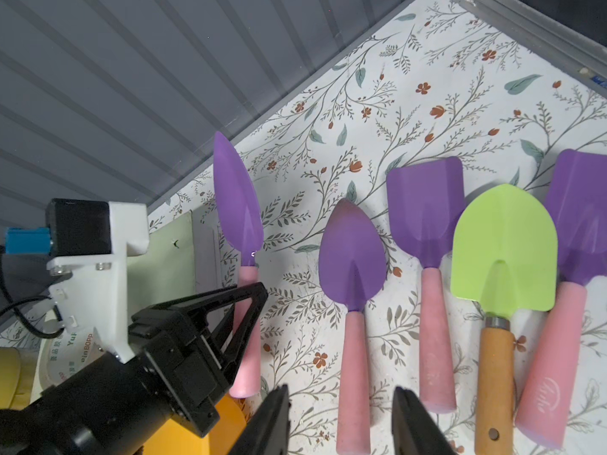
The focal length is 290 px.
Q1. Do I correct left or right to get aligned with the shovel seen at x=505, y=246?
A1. right

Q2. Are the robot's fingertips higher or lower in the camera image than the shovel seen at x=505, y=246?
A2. lower

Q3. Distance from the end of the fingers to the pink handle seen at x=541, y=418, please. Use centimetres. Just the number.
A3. 15.3

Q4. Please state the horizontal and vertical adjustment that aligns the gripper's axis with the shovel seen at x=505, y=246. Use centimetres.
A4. right by 13.2 / down by 2.1

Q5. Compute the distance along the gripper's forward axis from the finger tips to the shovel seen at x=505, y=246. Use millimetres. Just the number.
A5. 150

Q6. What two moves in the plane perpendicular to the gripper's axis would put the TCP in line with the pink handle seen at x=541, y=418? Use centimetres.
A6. right by 12.0 / down by 8.0

